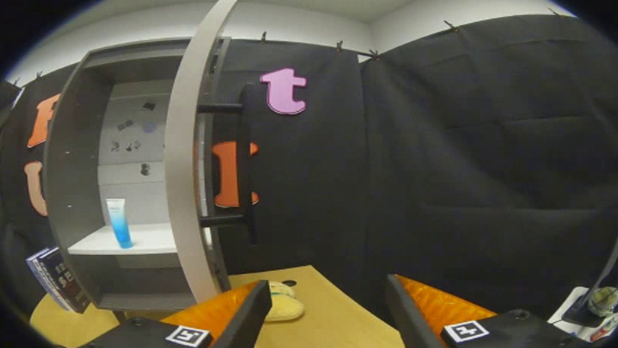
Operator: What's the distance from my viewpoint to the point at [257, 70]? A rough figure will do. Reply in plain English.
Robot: Maybe 1104 mm.
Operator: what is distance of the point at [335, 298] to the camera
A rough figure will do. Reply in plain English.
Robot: Somewhere near 748 mm.
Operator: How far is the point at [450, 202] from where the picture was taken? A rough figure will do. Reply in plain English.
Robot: Depth: 878 mm.
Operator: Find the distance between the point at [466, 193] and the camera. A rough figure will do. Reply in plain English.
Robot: Around 825 mm.
